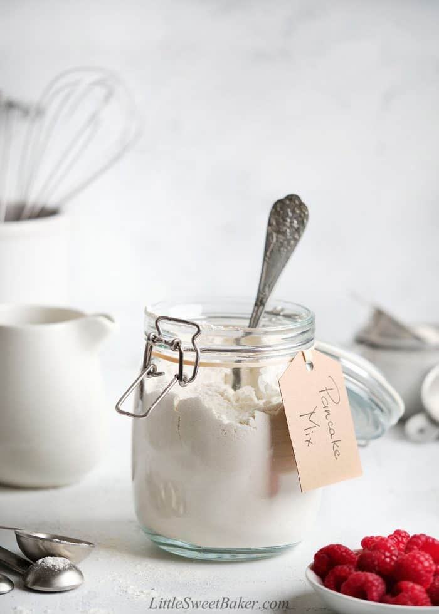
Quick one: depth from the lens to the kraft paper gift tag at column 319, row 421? 648 mm.
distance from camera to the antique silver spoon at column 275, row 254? 675 mm.
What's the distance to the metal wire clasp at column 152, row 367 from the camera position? 655 mm.
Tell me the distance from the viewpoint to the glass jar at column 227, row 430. 627 mm.
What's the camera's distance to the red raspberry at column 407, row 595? 569 mm.
